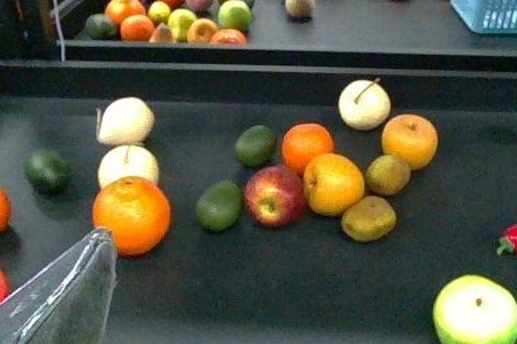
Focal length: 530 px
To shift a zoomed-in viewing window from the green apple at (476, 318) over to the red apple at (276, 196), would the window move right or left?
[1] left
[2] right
[1] left
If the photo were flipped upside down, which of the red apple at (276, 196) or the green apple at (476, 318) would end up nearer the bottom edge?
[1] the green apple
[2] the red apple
[2] the red apple
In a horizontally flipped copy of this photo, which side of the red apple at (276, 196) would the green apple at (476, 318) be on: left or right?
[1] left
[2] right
[1] left
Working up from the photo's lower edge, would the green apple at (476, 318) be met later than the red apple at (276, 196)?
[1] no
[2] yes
[1] no
